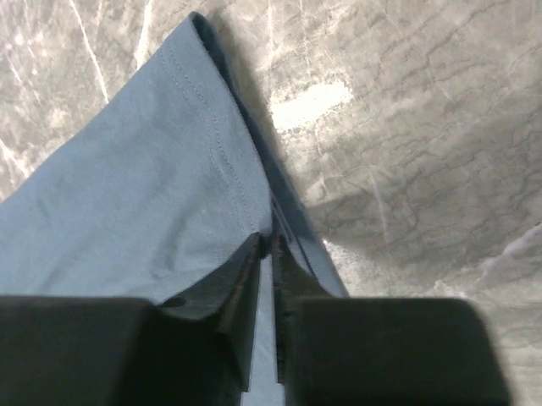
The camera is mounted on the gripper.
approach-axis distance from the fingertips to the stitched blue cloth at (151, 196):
4 cm
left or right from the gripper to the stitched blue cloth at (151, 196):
Left
